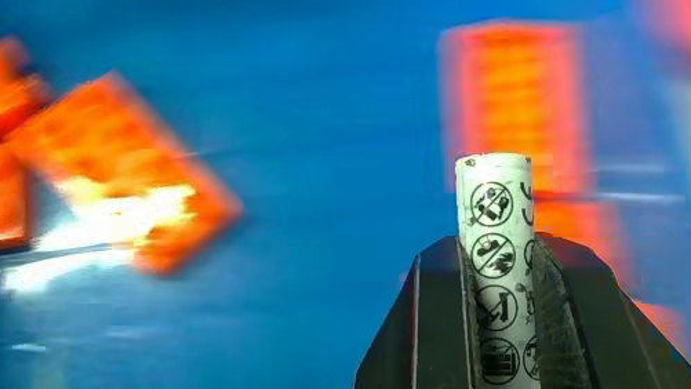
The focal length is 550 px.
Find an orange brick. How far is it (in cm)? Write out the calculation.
Location: (127, 177)
Endpoints: (81, 216), (169, 132)
Apparent size = sqrt((169 - 81)^2 + (216 - 132)^2) = 122 px
True size ≈ 3.7 cm
Depth = focal length * true size / apparent size = 550 * 3.7 / 122 = 16.7 cm
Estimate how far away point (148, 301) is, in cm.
16.0
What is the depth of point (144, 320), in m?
0.159
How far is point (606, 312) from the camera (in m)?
0.069
